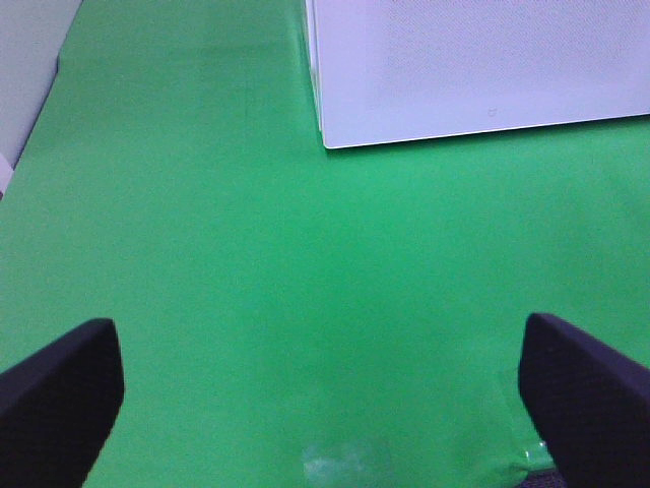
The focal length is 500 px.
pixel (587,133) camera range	56.0cm
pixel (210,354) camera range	40.5cm
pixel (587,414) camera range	9.6cm
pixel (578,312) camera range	41.1cm
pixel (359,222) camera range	49.3cm
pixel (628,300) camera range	41.5cm
